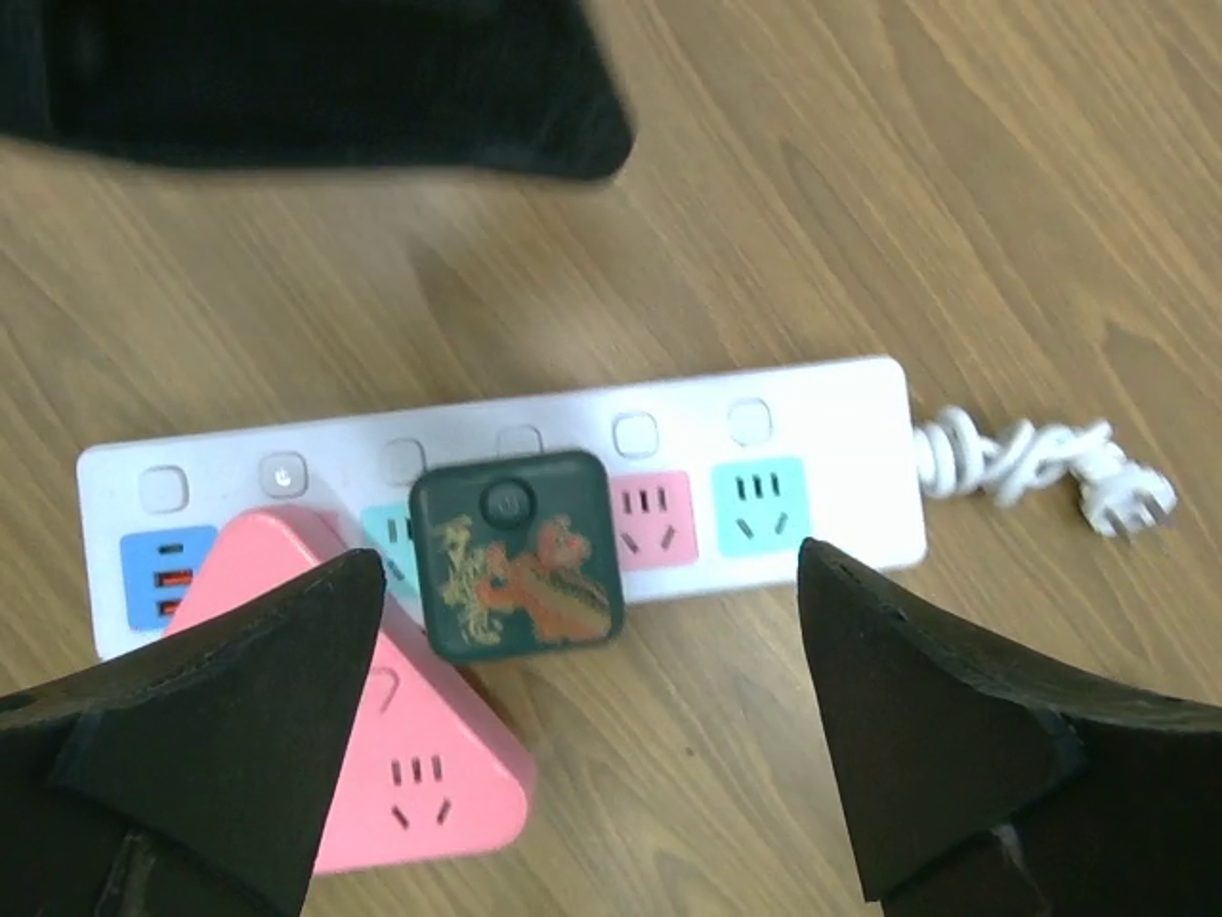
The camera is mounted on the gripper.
- Sweeping the pink adapter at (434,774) away from the white plug at (1131,497) means moving it which way in the image, right or left?
- Left
- A hand reaching in from which edge of the photo is less likely to knock the white plug at (1131,497), left or right?
- Left
- If someone viewed this photo upside down, would the white plug at (1131,497) look lower than the pink adapter to them?
- Yes
